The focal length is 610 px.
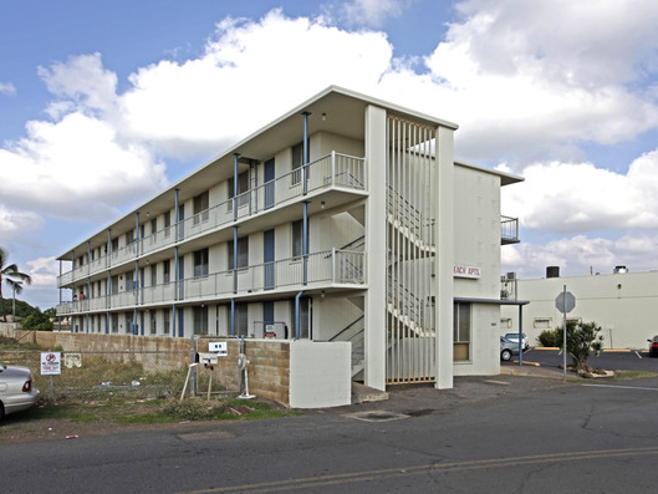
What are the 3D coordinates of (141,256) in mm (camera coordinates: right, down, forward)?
(-9977, 527, 32604)

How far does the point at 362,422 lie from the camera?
12296 mm

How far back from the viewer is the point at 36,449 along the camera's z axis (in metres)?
9.16

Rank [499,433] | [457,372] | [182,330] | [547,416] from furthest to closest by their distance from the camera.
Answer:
[182,330] → [457,372] → [547,416] → [499,433]

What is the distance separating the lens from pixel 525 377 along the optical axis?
69.5 feet

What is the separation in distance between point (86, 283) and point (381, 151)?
40.2 metres

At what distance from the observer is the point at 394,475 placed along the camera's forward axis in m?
7.60

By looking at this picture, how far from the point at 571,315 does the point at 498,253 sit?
26432mm

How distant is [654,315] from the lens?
41.4m

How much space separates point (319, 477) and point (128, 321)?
34.4m

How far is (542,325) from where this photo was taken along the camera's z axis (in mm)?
47421

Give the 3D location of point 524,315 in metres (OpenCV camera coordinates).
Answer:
(15.49, 5.43, 48.67)

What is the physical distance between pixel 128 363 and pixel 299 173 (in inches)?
477

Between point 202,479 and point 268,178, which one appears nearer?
point 202,479

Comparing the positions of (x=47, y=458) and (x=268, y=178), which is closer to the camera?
(x=47, y=458)

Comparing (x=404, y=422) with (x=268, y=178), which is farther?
(x=268, y=178)

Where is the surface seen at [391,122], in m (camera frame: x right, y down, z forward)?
(1.87, -3.73, 18.40)

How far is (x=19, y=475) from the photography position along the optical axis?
7.52 meters

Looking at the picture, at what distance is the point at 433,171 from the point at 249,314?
31.2 ft

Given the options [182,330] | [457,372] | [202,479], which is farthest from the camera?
[182,330]

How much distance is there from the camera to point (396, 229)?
59.6 ft

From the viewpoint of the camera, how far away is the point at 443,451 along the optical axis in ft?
29.9

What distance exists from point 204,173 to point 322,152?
295 inches
